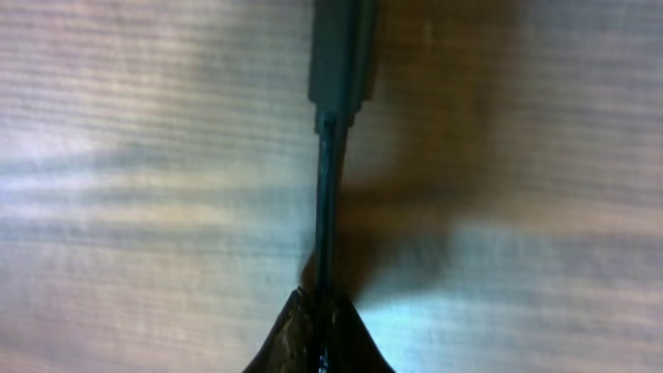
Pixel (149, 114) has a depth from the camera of 8.3 centimeters.
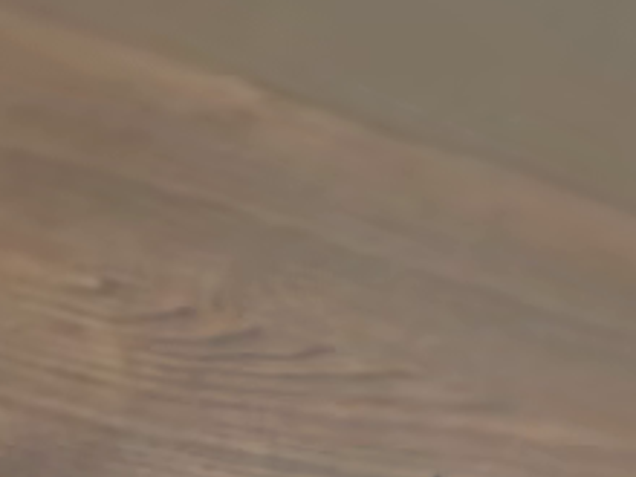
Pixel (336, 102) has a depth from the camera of 62.3 centimeters.
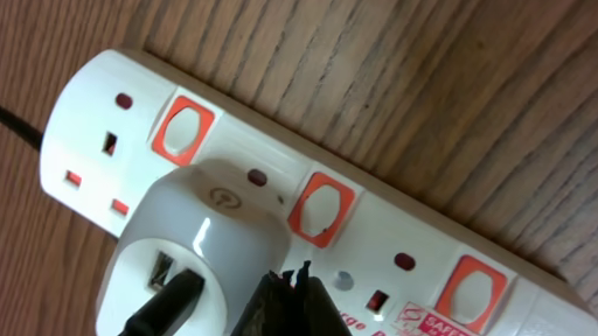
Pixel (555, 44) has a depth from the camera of 11.6 centimeters.
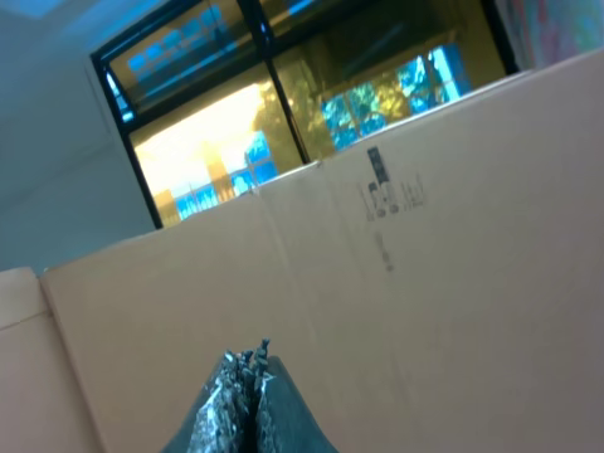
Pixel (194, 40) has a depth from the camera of 285.0 centimeters.
